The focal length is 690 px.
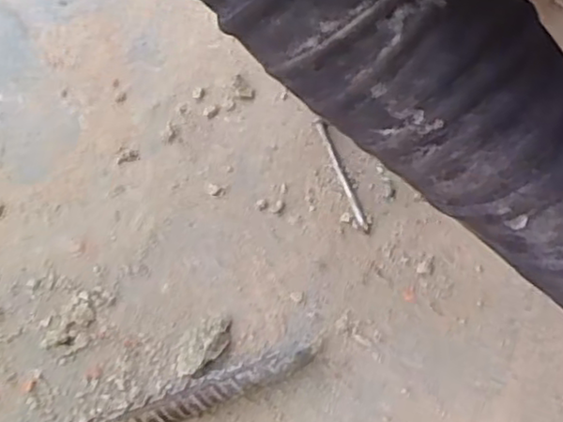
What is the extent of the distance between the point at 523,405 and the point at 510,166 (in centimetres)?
18.6

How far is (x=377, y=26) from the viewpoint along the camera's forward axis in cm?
18.6

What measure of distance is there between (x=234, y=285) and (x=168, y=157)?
3.44 inches

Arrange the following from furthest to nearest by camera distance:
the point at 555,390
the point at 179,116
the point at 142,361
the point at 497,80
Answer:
the point at 179,116 → the point at 142,361 → the point at 555,390 → the point at 497,80

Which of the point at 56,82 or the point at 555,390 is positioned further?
the point at 56,82

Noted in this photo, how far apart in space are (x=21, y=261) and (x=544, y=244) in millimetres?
291

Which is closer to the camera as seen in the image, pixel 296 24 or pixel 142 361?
pixel 296 24

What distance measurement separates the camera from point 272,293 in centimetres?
37.0

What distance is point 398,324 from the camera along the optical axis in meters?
0.35

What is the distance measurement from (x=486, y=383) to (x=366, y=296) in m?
0.07

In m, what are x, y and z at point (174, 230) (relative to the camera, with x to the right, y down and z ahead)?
(-0.056, 0.009, 0.390)

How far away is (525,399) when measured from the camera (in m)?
0.33

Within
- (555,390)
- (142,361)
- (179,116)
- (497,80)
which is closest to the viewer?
(497,80)

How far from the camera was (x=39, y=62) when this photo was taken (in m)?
0.44

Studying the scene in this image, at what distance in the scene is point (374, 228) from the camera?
37.3 centimetres

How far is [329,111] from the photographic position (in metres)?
0.21

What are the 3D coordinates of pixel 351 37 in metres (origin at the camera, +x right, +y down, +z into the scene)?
(0.020, -0.049, 0.188)

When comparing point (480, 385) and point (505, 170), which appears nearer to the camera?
point (505, 170)

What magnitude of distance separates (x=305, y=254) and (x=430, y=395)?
0.10 meters

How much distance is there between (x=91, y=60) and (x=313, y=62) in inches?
10.87

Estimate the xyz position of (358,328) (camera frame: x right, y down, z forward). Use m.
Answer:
(0.041, 0.060, 0.356)

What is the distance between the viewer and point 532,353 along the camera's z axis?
33.9cm

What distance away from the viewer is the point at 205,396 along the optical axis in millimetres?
341
